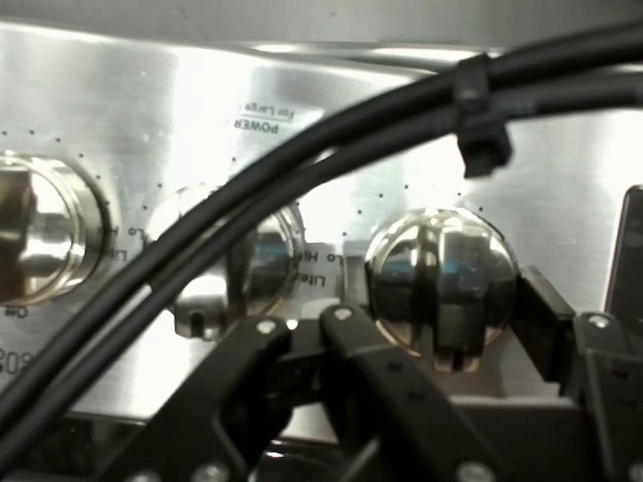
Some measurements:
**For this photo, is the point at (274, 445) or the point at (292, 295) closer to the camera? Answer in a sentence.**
Of the point at (292, 295) and the point at (274, 445), the one nearer the lens is the point at (274, 445).

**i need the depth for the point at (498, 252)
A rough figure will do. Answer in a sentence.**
From where the picture was taken, the point at (498, 252) is about 15 cm away.

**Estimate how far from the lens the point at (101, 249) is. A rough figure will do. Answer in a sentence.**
Looking through the camera, the point at (101, 249) is about 18 cm away.

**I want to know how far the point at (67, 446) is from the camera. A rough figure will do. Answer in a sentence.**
Judging by eye, the point at (67, 446) is 19 cm from the camera.

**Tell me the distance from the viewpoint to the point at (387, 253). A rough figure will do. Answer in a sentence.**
From where the picture was taken, the point at (387, 253) is about 15 cm away.

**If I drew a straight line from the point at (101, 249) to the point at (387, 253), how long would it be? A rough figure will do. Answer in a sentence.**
Measured in 3D, the distance from the point at (101, 249) to the point at (387, 253) is 10 cm.

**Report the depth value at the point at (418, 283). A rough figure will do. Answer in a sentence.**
Seen from the camera, the point at (418, 283) lies at a depth of 15 cm.

